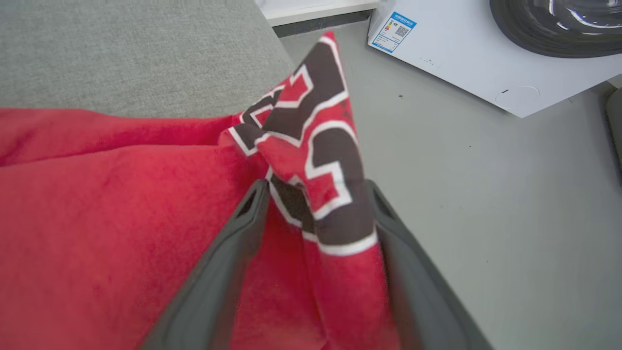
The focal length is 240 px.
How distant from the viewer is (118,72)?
13.1cm

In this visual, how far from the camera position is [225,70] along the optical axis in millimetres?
157

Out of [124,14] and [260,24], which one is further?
[260,24]

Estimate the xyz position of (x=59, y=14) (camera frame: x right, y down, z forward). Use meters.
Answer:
(-0.148, -0.093, 0.130)

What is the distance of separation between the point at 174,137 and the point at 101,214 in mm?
50

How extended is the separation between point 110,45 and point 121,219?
0.105 m

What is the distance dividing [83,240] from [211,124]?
80mm

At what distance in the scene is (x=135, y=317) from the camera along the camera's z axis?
0.100 m

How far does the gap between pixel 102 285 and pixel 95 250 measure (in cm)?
1.5

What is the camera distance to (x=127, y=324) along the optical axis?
9.8 centimetres

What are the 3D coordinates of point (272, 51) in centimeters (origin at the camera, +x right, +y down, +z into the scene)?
(-2.8, -9.3, 18.2)

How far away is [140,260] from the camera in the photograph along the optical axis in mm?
106

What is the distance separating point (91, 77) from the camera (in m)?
0.125

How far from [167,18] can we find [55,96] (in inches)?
3.28

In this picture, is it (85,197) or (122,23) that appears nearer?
(85,197)

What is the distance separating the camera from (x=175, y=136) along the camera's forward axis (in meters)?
0.129

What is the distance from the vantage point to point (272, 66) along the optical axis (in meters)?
0.175

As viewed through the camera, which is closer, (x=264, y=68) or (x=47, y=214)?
(x=47, y=214)

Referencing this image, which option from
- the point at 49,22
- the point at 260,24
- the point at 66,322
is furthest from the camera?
the point at 260,24

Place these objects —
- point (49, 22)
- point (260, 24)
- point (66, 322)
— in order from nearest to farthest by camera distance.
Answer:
point (66, 322) < point (49, 22) < point (260, 24)

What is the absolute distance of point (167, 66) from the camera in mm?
143

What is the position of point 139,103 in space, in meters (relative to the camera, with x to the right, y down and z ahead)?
(-0.094, -0.038, 0.129)

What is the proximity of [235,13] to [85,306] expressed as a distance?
0.203 meters
